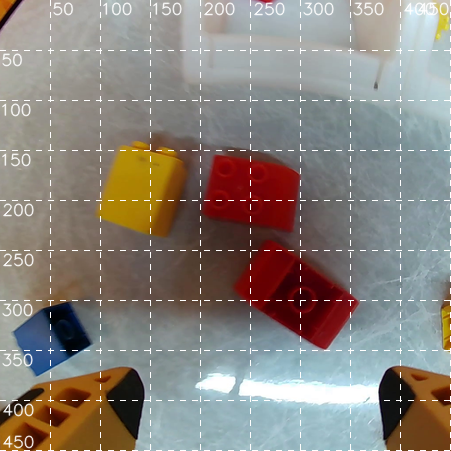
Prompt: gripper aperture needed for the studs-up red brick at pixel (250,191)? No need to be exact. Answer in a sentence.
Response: The physical width of the studs-up red brick at pixel (250,191) comes out to 32 mm.

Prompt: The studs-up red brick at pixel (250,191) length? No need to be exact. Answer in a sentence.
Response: The overall length of the studs-up red brick at pixel (250,191) works out to 48 mm.

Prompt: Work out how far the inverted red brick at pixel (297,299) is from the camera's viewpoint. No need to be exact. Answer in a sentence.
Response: The inverted red brick at pixel (297,299) is at a depth of 145 mm.

